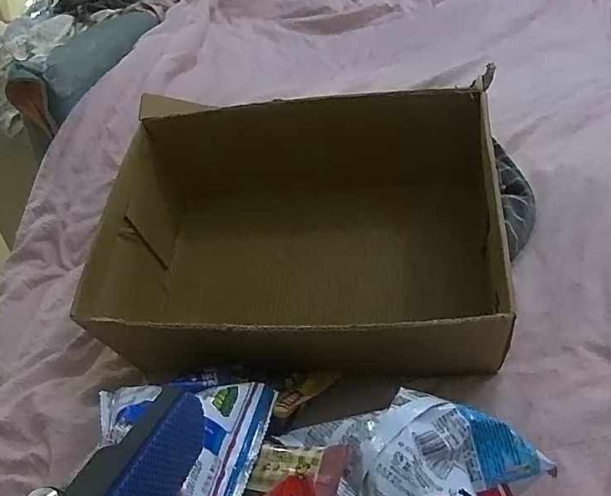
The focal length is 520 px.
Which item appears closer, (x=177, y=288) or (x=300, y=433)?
(x=300, y=433)

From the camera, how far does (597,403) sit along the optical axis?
273mm

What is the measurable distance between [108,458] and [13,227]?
44.06 inches

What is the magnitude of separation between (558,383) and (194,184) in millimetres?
349

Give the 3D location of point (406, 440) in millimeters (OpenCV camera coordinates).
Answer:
(43, 88, 220)

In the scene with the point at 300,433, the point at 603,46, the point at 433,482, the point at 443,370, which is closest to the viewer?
the point at 433,482

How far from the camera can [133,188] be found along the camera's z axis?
0.398m

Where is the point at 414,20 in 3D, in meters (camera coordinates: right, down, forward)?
(0.218, -0.494, 1.019)

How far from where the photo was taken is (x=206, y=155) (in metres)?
0.435

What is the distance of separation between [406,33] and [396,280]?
2.505 ft

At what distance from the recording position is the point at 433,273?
385mm

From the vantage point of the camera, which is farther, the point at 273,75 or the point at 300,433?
the point at 273,75

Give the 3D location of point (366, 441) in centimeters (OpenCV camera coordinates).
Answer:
(2.6, 9.1, 22.9)

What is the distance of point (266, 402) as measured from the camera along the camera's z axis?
0.278 meters

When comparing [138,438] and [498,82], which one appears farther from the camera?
[498,82]

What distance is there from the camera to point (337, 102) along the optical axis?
37.2cm

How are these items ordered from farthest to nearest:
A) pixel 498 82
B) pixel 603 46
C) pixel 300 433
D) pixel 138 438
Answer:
pixel 603 46 → pixel 498 82 → pixel 300 433 → pixel 138 438

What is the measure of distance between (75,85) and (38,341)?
0.382m

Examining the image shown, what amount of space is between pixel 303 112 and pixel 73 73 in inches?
17.65

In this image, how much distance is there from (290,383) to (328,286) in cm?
10.2

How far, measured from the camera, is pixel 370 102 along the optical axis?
367 mm

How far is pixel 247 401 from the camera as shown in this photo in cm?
26.8

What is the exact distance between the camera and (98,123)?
63.5 centimetres
